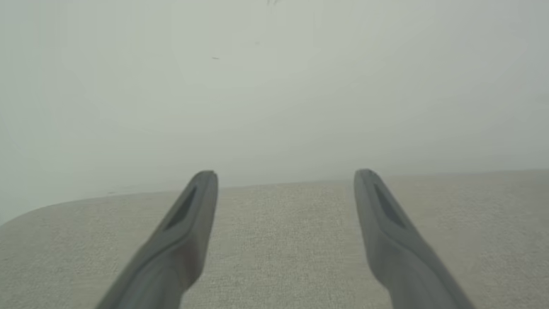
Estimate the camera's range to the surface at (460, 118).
66.4 cm
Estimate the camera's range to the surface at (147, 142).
69.0 cm
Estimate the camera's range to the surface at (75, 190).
73.7 cm
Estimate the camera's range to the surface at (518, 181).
45.1 cm
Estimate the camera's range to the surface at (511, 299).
26.8 cm
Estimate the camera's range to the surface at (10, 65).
63.3 cm
